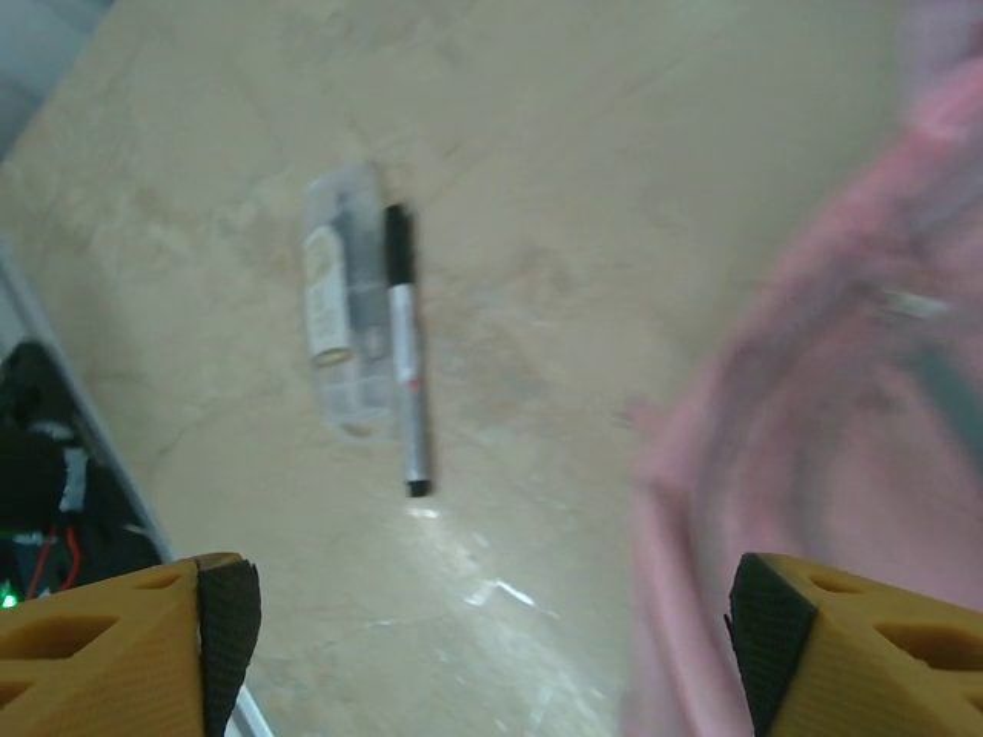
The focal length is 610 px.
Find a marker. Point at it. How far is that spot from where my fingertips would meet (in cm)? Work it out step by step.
Where the fingertips would meet: pixel (492, 582), depth ≈ 9.4 cm
Marker: pixel (401, 275), depth ≈ 29.2 cm
Ahead = object depth - fingertip depth = 29.2 - 9.4 = 19.8 cm
Right of the fingertips ≈ -4.2 cm
Down from the fingertips ≈ -7.7 cm
Total distance = √(ahead² + right² + down²) = √(19.8² + (-4.2)² + (-7.7)²) = 21.7 cm
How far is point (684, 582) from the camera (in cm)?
18.0
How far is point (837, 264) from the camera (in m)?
0.177
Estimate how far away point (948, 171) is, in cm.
16.7
